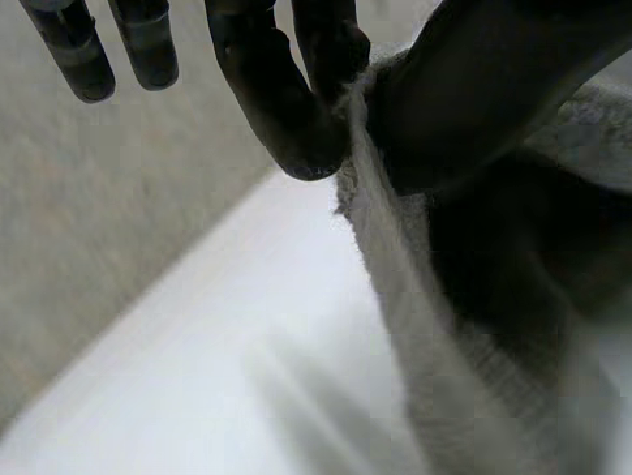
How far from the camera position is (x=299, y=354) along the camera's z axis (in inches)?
14.11

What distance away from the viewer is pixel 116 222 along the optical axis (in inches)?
25.12

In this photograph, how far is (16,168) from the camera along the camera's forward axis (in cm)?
57.8

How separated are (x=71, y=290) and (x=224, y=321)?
0.278 meters

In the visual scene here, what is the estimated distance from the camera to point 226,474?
315 millimetres

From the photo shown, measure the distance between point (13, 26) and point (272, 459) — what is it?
534mm

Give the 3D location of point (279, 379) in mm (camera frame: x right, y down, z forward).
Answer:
(-25, 97, 351)

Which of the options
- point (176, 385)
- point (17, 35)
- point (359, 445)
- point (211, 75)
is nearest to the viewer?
point (359, 445)

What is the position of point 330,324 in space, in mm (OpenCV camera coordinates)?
(10, 61, 361)

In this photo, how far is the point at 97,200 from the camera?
2.041ft

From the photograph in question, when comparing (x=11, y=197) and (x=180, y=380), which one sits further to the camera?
(x=11, y=197)

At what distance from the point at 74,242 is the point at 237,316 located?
11.27 inches

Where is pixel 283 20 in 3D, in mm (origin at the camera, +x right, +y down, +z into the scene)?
(-43, -287, 672)

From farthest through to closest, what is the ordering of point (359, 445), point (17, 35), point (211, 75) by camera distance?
point (211, 75)
point (17, 35)
point (359, 445)

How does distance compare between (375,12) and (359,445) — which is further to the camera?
(375,12)

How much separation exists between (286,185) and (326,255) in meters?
0.214

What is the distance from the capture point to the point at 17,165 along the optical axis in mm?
578

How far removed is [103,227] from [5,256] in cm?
11.3

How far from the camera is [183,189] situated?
0.665m

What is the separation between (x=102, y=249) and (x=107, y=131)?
0.147 meters

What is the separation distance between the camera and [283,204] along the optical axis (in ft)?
1.934

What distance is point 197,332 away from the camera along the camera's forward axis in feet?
1.595

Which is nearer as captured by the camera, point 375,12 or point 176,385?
point 176,385
